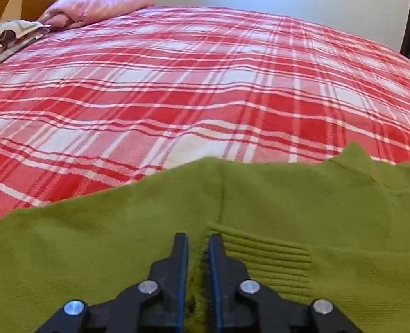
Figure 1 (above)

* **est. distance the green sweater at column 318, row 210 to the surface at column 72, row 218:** 178 millimeters
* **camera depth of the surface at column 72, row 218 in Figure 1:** 153 millimeters
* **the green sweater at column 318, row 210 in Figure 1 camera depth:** 155 millimeters
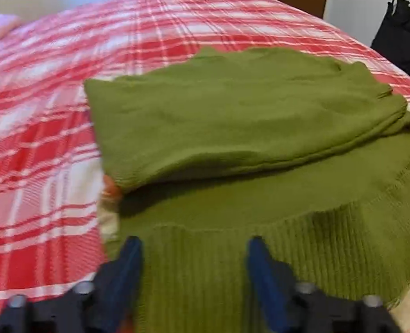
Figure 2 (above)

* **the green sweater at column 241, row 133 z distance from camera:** 201 millimeters
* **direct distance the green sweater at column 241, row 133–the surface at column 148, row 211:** 102 millimeters
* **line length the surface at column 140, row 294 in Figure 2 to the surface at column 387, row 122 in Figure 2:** 313 millimeters
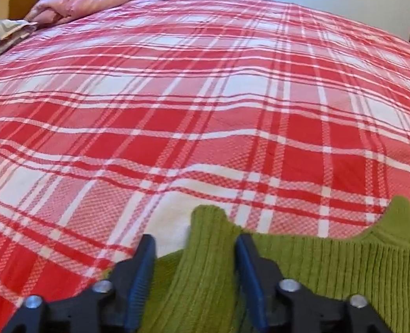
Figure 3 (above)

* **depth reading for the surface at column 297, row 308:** 61 millimeters
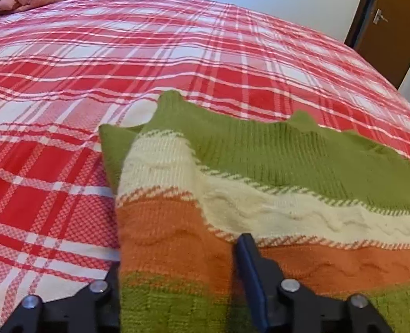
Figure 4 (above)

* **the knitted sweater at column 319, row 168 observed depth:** 174 millimeters
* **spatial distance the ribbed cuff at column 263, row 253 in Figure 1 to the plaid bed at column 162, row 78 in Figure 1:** 289 millimeters
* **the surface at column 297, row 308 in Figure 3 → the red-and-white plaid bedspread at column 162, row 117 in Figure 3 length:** 200 millimeters
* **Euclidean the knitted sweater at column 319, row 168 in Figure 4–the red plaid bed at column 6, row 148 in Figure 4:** 259 millimeters
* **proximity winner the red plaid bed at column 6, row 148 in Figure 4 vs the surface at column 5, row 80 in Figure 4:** the red plaid bed at column 6, row 148 in Figure 4
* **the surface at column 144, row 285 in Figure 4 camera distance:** 72 millimeters
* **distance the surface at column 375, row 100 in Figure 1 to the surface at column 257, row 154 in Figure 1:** 275 millimeters
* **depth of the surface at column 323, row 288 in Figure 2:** 115 millimeters
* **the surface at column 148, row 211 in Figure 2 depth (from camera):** 149 millimeters
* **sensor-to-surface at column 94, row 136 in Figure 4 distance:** 176 millimeters
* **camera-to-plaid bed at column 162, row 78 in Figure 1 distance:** 331 millimeters
